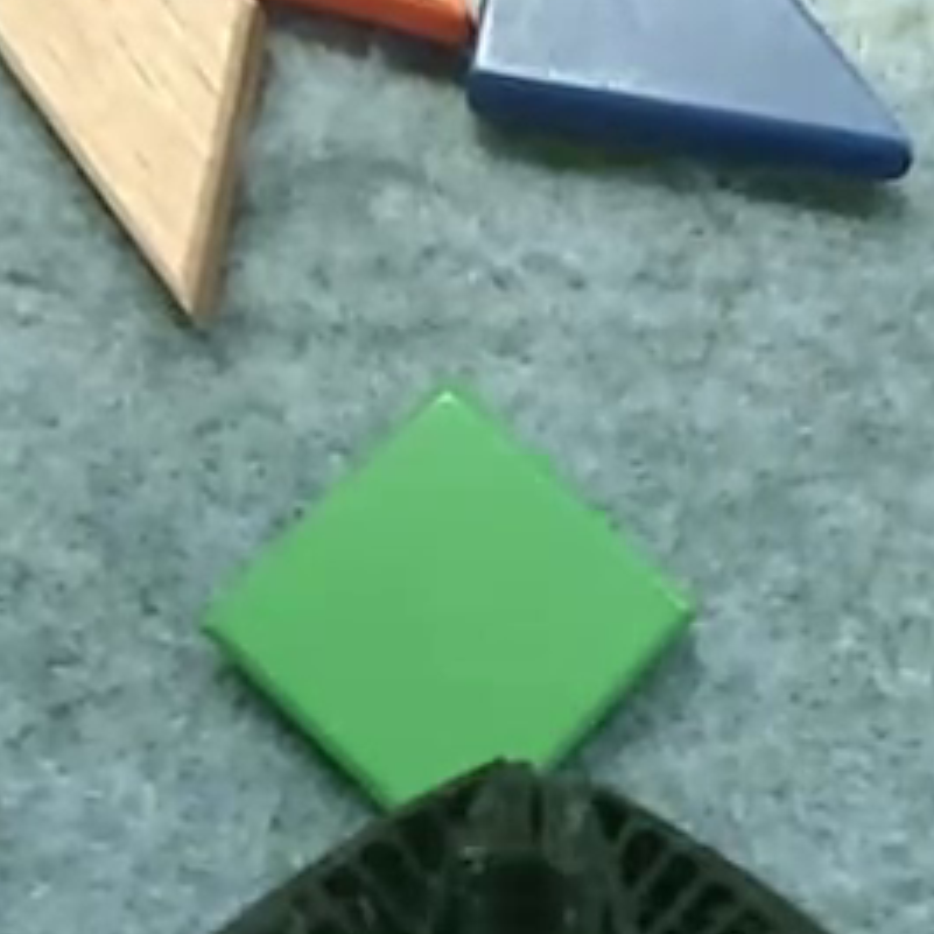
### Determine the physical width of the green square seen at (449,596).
3.5cm

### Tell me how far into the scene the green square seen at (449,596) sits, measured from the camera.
15.7cm

